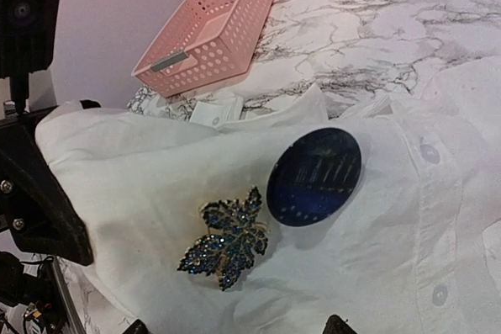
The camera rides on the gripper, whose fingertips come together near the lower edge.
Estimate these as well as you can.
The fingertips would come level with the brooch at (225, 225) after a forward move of 2.4 cm.
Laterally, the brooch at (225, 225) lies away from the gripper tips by 0.4 cm to the left.
